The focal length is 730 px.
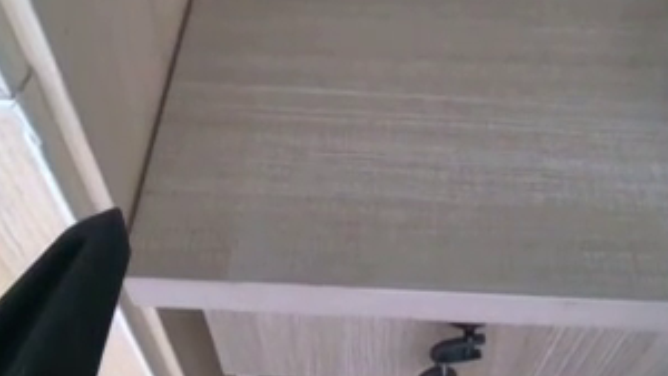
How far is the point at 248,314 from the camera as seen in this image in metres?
0.393

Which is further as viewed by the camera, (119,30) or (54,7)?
(119,30)

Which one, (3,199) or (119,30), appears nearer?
(3,199)

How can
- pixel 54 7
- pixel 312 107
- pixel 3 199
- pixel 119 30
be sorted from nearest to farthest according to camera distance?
pixel 54 7 → pixel 3 199 → pixel 119 30 → pixel 312 107

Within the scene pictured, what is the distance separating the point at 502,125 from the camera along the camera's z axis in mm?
407

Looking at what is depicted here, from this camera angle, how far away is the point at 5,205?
30.7cm

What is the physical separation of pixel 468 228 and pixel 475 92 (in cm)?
9.6

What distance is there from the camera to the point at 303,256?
0.350 meters

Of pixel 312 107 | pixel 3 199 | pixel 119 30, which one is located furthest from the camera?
pixel 312 107

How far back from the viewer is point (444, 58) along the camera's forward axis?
439mm

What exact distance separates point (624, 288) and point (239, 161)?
0.203 m

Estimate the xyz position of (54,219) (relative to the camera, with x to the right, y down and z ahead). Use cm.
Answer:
(-12.1, 1.4, 31.5)

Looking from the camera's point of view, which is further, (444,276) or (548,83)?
(548,83)

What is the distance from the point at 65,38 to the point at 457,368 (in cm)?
28.8

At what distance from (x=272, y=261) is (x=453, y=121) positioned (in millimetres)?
134

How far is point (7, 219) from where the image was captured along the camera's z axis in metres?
0.314

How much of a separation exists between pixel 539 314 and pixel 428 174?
3.64 inches

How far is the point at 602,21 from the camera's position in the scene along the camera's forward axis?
0.463m

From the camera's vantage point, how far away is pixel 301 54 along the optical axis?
0.439m

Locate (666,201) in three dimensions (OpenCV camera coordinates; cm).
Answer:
(17.3, 0.8, 37.7)

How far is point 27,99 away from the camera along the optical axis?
265mm

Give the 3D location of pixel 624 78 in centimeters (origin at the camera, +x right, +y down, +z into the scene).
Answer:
(17.1, -6.3, 43.2)

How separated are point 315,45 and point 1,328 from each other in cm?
36.4
